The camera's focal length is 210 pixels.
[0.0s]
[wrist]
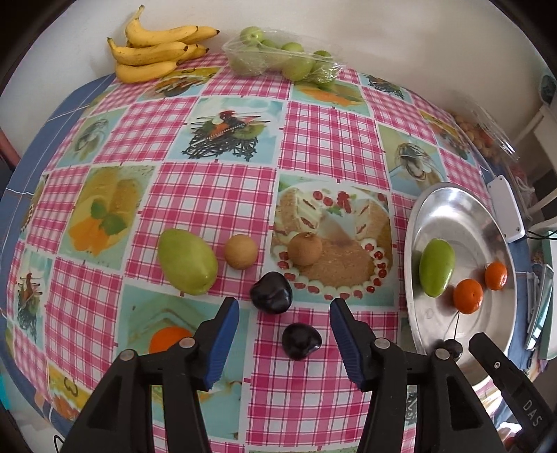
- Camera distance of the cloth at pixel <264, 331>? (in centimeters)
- About 15.1 cm.
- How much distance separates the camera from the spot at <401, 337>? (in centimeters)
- That's 15.7 cm.
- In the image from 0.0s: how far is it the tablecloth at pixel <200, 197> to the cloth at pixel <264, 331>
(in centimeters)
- 12.7 cm or so.
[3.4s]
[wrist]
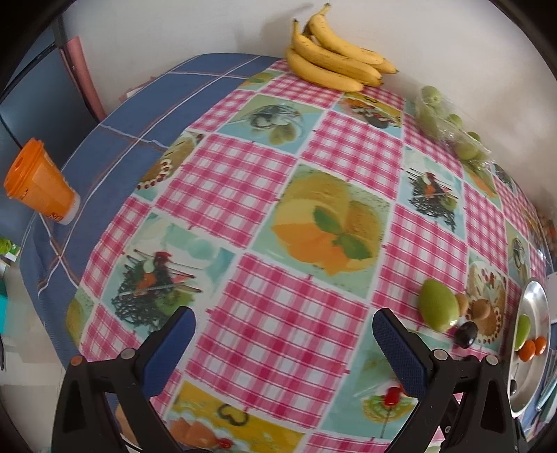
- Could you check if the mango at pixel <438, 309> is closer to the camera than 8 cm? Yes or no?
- no
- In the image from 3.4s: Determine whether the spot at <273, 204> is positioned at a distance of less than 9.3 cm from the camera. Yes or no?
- no
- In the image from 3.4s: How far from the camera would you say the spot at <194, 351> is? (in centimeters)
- It's 15.5 cm away.
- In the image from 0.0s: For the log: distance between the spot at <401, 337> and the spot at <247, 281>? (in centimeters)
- That's roughly 14.4 cm.
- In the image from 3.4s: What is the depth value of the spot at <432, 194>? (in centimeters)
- About 23.0 cm from the camera.
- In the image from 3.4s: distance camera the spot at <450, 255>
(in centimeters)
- 19.8 cm, roughly.
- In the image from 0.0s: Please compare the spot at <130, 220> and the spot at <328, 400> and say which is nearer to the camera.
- The spot at <328, 400> is in front.
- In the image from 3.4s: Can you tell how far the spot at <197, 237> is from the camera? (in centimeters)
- It's 19.4 cm away.
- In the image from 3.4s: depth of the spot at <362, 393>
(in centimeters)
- I'd say 14.5 cm.
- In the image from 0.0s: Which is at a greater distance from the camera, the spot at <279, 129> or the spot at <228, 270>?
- The spot at <279, 129> is farther.
